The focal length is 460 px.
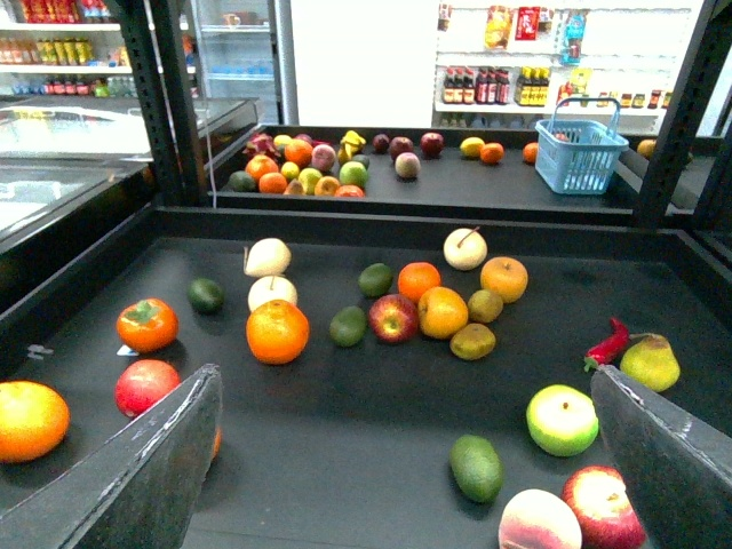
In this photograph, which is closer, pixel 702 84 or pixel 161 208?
pixel 702 84

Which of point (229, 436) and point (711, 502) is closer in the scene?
point (711, 502)

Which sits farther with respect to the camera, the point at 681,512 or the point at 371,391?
the point at 371,391

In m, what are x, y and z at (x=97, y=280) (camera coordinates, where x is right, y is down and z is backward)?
(-0.525, 0.001, -0.884)

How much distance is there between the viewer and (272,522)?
0.501 metres

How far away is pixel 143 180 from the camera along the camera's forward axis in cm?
112.9

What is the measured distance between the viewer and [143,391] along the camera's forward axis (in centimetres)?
57.9

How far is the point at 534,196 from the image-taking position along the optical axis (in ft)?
4.450

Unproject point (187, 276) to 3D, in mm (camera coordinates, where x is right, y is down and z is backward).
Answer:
(-371, -8, -940)

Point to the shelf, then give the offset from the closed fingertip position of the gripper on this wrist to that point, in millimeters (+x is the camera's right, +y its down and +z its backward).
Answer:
(378, 435), offset (7, 182, -500)

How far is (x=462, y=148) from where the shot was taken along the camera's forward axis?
5.515ft

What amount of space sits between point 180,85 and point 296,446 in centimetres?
83.8

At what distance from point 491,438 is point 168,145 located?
0.943 m

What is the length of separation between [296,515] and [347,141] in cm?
145.3

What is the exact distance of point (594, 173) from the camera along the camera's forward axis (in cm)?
135.5

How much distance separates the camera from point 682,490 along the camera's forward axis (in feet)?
0.248

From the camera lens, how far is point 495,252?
1.020 meters

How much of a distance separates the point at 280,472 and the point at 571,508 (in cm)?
32.6
